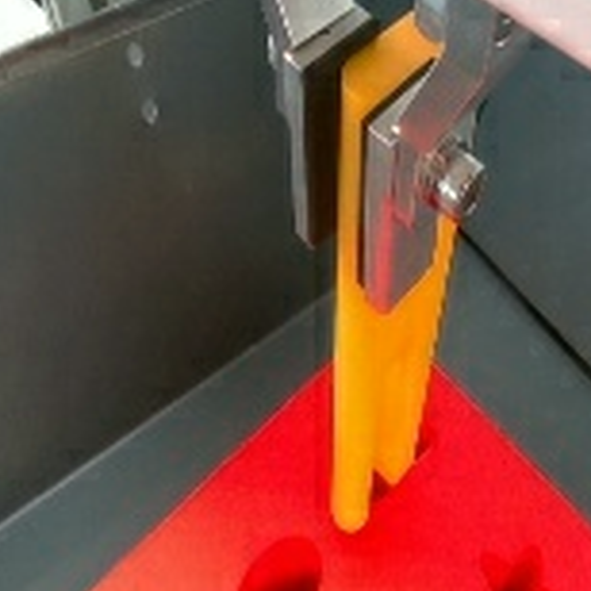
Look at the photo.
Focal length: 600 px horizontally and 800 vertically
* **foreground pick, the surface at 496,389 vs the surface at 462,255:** The surface at 496,389.
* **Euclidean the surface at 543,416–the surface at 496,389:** 27 mm.
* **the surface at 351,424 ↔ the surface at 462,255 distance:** 223 mm.
